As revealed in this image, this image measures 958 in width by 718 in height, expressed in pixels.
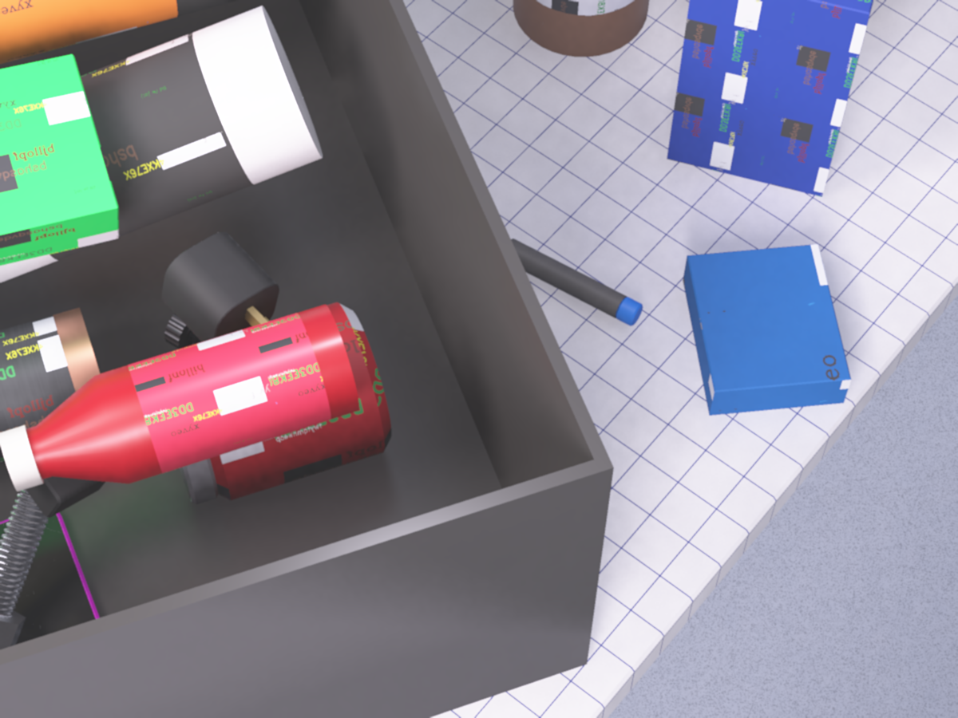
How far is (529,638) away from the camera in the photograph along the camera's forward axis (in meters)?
1.00

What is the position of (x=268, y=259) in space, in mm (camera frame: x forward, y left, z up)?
(1184, 125, 59)

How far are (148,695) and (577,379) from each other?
13.94 inches

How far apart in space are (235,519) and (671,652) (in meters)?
0.82

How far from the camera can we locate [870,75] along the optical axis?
1.26 metres

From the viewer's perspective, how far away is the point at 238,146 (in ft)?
3.45

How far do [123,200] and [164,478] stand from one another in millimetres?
159

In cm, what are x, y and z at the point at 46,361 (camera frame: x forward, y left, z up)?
(106.6, 23.1, -0.1)

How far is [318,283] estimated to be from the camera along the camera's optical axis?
1.18m

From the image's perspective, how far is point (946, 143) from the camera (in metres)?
1.24

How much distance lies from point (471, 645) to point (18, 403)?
281 mm

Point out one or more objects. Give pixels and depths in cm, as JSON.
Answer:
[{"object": "marker", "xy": [578, 285], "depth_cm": 116.3}, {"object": "plug", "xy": [219, 289], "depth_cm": 102.3}]

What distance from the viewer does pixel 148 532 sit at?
1.09 m

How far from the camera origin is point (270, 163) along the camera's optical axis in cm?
106.8

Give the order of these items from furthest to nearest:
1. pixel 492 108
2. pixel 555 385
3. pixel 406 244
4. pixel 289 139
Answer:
pixel 492 108 → pixel 406 244 → pixel 289 139 → pixel 555 385

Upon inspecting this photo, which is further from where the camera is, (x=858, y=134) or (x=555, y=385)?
(x=858, y=134)

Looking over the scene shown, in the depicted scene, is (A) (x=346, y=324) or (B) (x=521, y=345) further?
(A) (x=346, y=324)

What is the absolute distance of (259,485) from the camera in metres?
1.06
